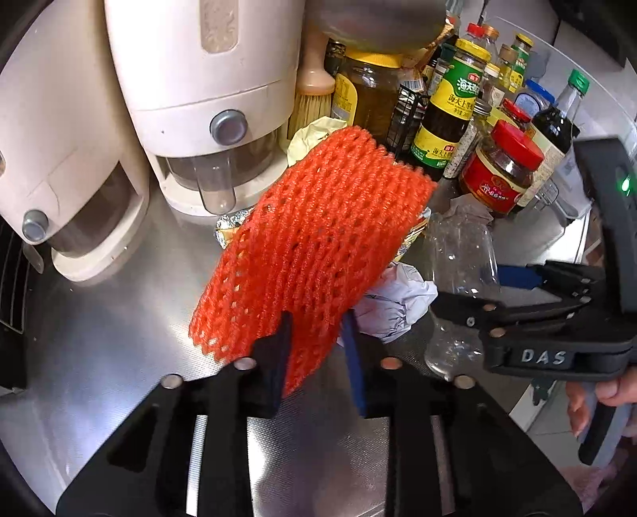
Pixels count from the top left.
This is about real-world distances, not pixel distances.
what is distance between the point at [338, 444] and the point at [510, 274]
184 millimetres

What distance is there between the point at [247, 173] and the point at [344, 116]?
121 millimetres

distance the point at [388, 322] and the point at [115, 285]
229 millimetres

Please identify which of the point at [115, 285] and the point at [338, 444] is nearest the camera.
The point at [338, 444]

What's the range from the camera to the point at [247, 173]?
209 millimetres

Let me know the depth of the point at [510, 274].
155 millimetres

